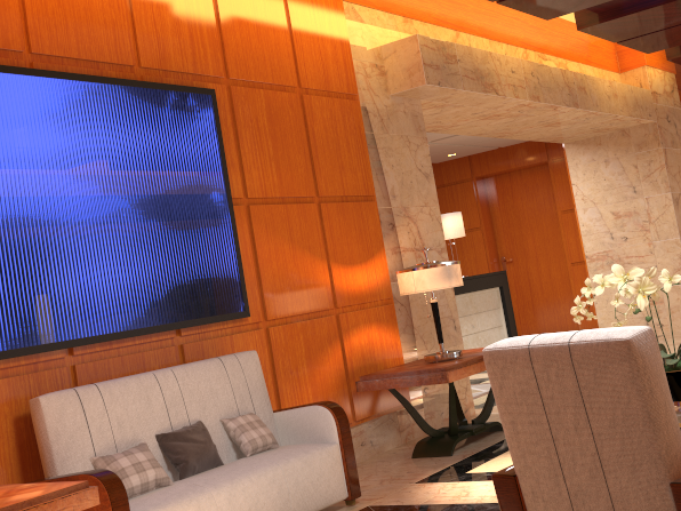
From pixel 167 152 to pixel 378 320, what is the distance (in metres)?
2.38

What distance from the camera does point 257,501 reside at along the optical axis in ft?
16.6

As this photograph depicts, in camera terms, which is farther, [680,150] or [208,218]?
[680,150]

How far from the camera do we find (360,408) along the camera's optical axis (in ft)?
23.7

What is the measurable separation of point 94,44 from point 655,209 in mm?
9475

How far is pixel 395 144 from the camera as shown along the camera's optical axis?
8312 millimetres

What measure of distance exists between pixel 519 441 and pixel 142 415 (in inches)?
105

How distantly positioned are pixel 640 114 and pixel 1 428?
32.5 ft

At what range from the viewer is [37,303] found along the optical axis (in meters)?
5.00

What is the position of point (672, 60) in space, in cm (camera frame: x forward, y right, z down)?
(1197, 395, -232)

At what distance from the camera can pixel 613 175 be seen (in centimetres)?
1360

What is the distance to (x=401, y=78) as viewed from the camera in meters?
8.28

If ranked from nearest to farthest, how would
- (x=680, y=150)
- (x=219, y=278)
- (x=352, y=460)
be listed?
(x=352, y=460) → (x=219, y=278) → (x=680, y=150)

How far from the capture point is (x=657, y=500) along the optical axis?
2617 mm

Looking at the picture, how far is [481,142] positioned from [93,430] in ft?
32.5

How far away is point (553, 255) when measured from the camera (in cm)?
1593

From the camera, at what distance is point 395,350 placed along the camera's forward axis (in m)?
7.72

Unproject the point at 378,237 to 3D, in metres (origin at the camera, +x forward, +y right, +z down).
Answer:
(7.78, 0.29, -0.14)

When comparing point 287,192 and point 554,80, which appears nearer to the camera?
point 287,192

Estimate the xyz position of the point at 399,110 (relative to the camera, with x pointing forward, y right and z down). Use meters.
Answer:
(8.45, 0.49, -1.22)

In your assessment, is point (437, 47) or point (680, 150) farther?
point (680, 150)

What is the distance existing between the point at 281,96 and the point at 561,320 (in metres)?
9.93

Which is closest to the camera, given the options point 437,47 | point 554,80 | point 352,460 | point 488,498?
point 488,498
